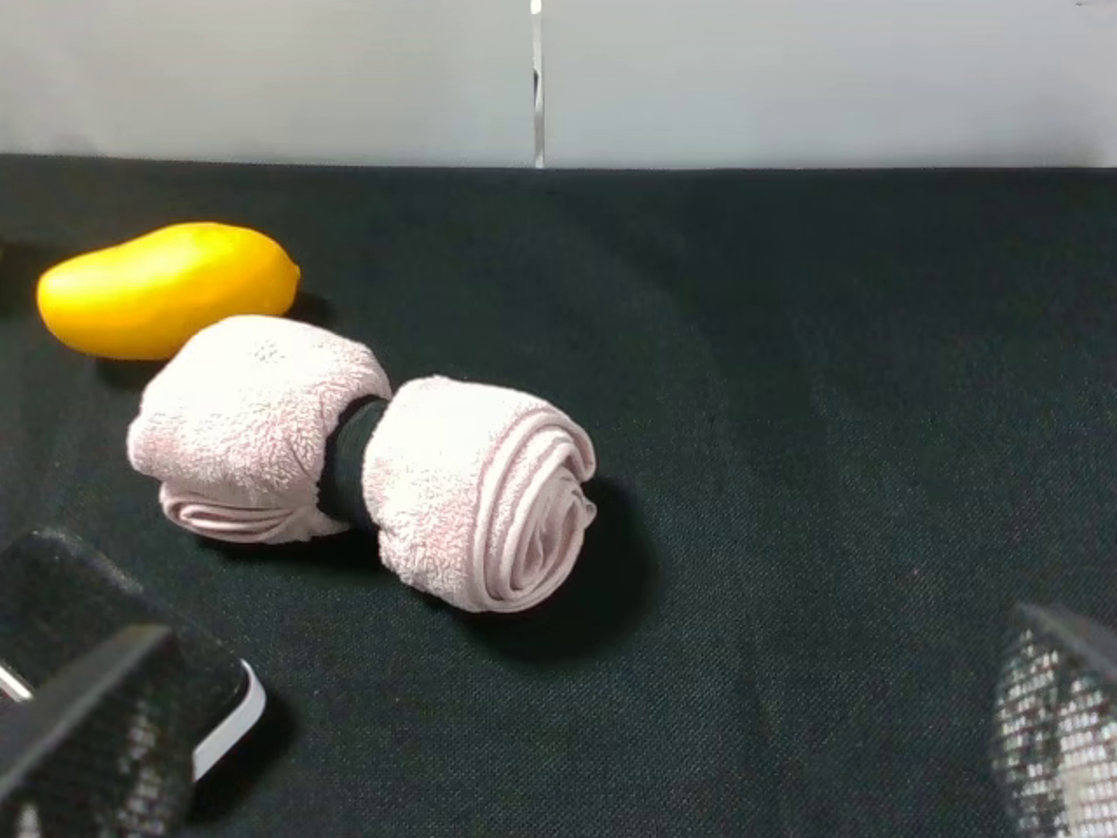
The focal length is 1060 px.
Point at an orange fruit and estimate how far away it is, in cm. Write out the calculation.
Pixel: (166, 285)
Edges: (49, 331), (287, 253)
Apparent span = √((287 - 49)² + (331 - 253)²) = 250 px
Actual span ≈ 11.6 cm
Depth = focal length × actual span / apparent span = 1060 × 11.6 / 250 = 49.2 cm
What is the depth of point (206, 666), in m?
0.39
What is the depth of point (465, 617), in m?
0.44
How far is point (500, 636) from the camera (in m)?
0.43
